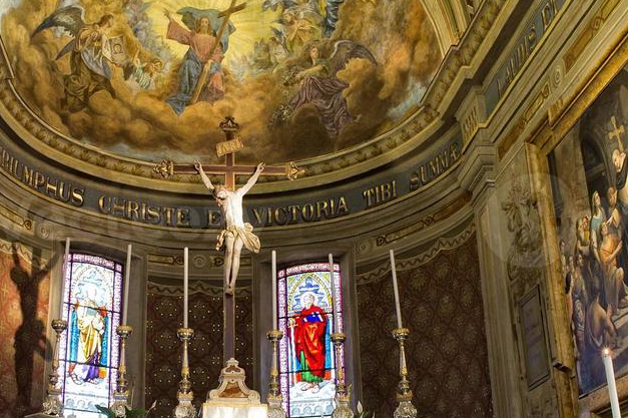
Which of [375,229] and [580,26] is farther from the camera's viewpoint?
[375,229]

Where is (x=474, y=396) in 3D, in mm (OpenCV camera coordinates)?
(2199, 2600, 14051)

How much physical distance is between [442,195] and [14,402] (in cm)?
703

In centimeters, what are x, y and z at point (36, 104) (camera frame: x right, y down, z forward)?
(-454, -171, 1573)

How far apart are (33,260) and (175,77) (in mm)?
4473

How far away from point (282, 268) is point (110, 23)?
202 inches

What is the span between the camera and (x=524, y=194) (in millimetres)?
12862

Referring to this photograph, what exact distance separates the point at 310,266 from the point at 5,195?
536 centimetres

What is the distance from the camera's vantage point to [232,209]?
13732 millimetres

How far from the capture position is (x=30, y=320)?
14.4m

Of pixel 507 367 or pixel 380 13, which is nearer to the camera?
pixel 507 367

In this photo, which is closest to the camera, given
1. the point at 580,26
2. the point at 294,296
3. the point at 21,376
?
the point at 580,26

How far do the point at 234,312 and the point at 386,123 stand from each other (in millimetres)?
4242

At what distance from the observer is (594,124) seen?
11.1m

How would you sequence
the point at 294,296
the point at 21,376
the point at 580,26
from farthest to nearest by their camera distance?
the point at 294,296 > the point at 21,376 > the point at 580,26

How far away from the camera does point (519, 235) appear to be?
1299cm

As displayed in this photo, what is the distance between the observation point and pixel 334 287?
16544 millimetres

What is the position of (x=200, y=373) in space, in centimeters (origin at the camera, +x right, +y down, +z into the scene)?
(-182, 264, 1575)

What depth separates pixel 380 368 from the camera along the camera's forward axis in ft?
50.8

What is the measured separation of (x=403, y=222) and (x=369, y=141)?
172 centimetres

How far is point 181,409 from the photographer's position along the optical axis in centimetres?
1175

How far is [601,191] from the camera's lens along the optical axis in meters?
10.9
